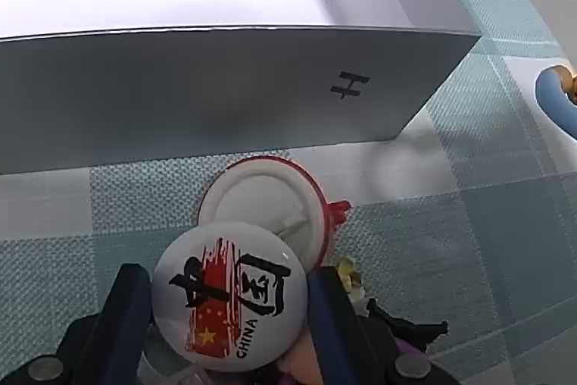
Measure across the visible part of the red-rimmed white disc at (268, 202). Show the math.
Real span: about 3.9 cm
Edge pixels: (214, 178), (335, 231)
Span in pixels = sqrt((335 - 214)^2 + (231 - 178)^2) = 132 px
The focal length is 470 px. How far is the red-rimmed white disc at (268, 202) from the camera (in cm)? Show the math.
Distance from the camera = focal length * real span / span in pixels = 470 * 3.9 / 132 = 13.9 cm
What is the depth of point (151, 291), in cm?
11.7
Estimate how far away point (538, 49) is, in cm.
23.5
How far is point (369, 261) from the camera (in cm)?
15.3
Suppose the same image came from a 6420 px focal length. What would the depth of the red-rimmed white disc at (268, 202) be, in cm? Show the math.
Distance from the camera = focal length * real span / span in pixels = 6420 * 3.9 / 132 = 189.7 cm
